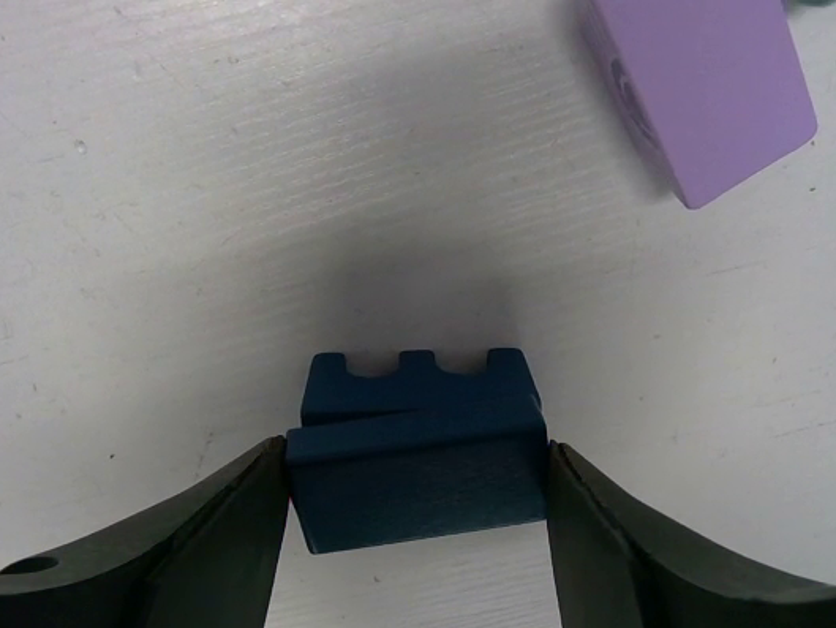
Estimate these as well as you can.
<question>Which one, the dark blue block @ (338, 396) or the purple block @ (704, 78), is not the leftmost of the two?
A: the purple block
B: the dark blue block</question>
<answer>A</answer>
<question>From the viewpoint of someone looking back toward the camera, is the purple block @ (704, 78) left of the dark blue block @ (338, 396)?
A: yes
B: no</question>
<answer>A</answer>
